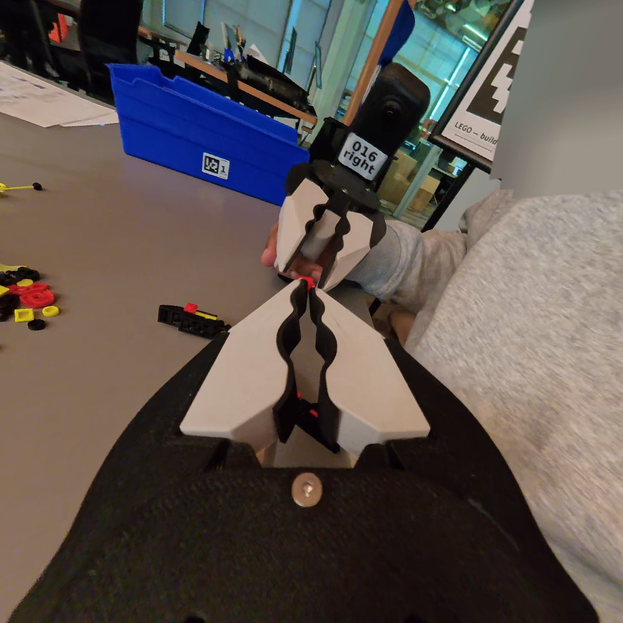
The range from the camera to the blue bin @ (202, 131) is 38.7 cm.
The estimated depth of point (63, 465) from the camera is 12.5 cm.
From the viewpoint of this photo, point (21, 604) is 4.1 cm away.
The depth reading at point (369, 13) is 403.8 cm.
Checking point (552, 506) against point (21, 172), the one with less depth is point (552, 506).
